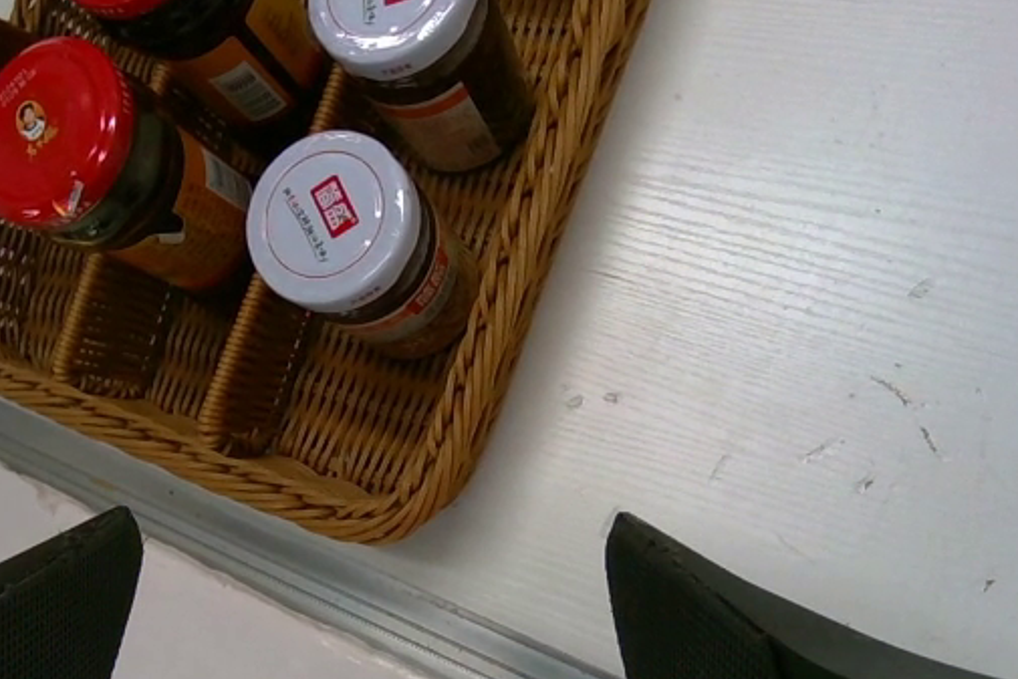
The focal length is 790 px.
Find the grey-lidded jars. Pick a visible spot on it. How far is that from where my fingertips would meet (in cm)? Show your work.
Where the fingertips would meet: at (370, 531), depth ≈ 14.9 cm
Grey-lidded jars: at (333, 220), depth ≈ 26.4 cm
Forward = object depth − fingertip depth = 26.4 − 14.9 = 11.5 cm
Right of the fingertips ≈ -1.7 cm
Down from the fingertips ≈ -9.1 cm
Total distance = √(forward² + right² + down²) = √(11.5² + (-1.7)² + (-9.1)²) = 14.8 cm
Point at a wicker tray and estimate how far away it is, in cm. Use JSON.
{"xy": [363, 452], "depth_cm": 35.7}
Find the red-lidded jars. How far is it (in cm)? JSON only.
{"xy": [57, 129], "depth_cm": 25.8}
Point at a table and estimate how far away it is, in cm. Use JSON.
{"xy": [809, 252], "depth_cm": 30.8}
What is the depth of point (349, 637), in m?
0.356
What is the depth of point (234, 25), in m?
0.282
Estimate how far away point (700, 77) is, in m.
0.328
